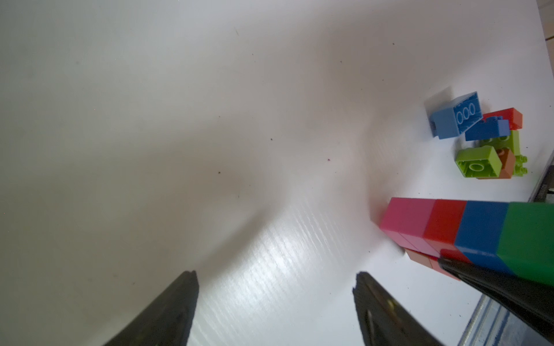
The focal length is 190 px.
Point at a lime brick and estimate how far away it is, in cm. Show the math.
Pixel: (477, 161)
Edge pixels: (478, 147), (479, 177)
Span in the image = sqrt((479 - 478)**2 + (177 - 147)**2) = 30 px
Real span ~ 3.6 cm
Depth = focal length * real span / span in the image = 190 * 3.6 / 30 = 22.8 cm
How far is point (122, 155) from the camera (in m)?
0.106
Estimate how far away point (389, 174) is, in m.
0.193
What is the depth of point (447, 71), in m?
0.245
